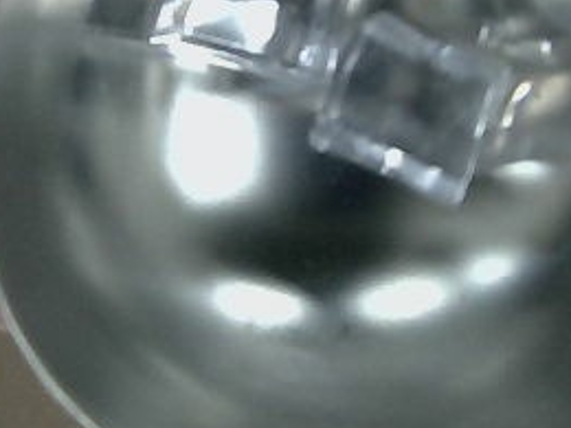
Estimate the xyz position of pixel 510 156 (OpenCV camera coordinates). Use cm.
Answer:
(3.2, -0.8, 14.6)

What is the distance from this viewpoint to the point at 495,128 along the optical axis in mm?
145

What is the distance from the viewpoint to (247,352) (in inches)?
5.74

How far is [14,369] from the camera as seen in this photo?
0.846ft

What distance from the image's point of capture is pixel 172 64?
0.482 ft

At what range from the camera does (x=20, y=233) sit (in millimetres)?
139

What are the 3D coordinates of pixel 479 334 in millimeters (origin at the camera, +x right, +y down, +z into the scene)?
(27, 17, 147)

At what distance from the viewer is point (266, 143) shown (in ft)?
0.488

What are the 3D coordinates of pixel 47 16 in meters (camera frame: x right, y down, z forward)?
(-0.034, -0.028, 0.142)

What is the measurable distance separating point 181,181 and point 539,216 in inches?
2.03

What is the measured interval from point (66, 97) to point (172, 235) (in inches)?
0.99

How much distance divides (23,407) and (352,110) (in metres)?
0.151

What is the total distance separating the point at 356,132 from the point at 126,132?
0.033 m

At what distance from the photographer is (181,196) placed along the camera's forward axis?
148mm

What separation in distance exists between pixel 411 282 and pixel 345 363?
0.015 m

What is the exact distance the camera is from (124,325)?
0.473ft

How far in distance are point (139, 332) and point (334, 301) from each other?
0.028m

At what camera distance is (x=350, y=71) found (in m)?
0.146
